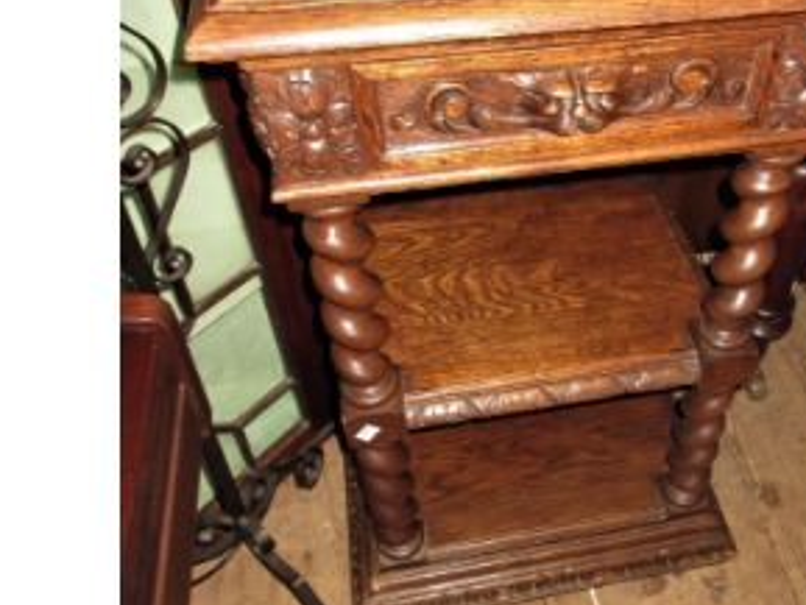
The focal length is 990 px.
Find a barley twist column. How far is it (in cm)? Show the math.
Location: (363, 374)
Edge pixels: (330, 207), (403, 558)
Apparent span = √((403 - 330)² + (558 - 207)²) = 359 px
Actual span ≈ 34.3 cm
Depth = focal length · actual span / apparent span = 990 · 34.3 / 359 = 94.6 cm
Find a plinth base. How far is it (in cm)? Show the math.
Location: (534, 514)
Edge pixels: (352, 561), (712, 500)
Apparent span = √((712 - 352)² + (561 - 500)²) = 365 px
Actual span ≈ 45.6 cm
Depth = focal length · actual span / apparent span = 990 · 45.6 / 365 = 123.7 cm
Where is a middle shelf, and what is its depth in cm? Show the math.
Location: (534, 296)
Edge pixels: (380, 305), (704, 288)
Apparent span = √((704 - 380)² + (305 - 288)²) = 324 px
Actual span ≈ 35.7 cm
Depth = focal length · actual span / apparent span = 990 · 35.7 / 324 = 109.1 cm
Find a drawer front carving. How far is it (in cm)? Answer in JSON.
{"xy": [548, 101], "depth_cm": 76.4}
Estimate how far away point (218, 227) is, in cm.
109.9
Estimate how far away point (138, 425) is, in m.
0.77
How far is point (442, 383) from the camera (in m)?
1.00
